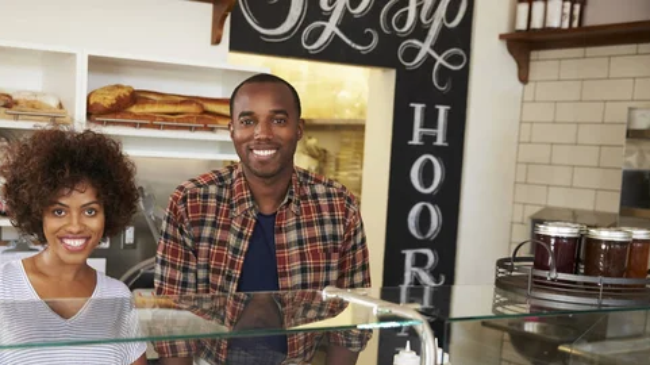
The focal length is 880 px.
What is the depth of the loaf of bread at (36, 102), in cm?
345.1
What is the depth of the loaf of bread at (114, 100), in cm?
356.1
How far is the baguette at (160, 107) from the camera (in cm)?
369.9
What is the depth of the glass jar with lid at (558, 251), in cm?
163.0
